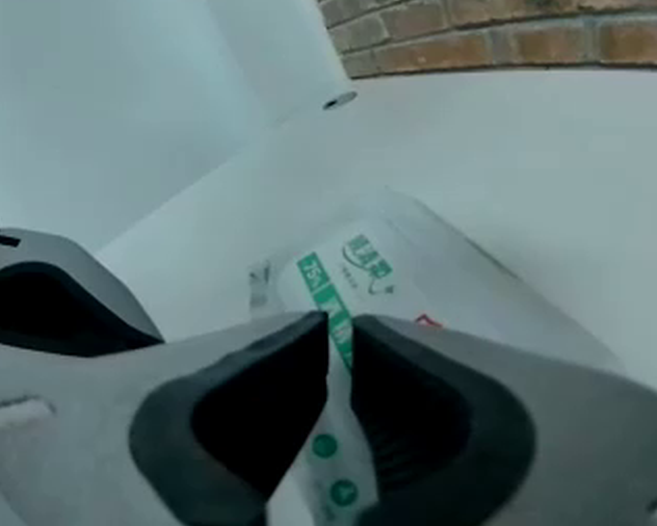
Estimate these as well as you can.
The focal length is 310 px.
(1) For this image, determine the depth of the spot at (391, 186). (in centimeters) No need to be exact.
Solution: 28cm.
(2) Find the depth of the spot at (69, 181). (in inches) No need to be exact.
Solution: 18in.
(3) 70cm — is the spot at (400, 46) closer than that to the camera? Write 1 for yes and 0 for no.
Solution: 1
